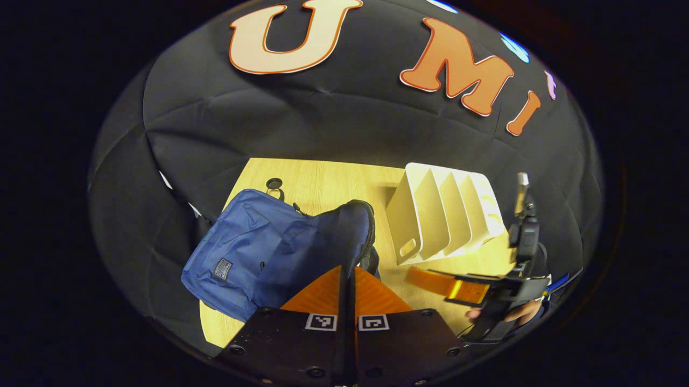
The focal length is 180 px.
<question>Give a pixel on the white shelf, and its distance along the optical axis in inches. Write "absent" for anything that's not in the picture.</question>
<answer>(441,215), 15.2 inches</answer>
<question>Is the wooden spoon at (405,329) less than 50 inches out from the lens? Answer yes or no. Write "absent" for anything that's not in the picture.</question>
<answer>absent</answer>
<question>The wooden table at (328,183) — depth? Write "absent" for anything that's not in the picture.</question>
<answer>23.3 inches</answer>
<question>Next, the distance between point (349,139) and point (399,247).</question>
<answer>16.1 inches</answer>
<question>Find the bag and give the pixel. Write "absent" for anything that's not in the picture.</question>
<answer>(242,252)</answer>
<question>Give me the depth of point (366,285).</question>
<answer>4.1 inches</answer>
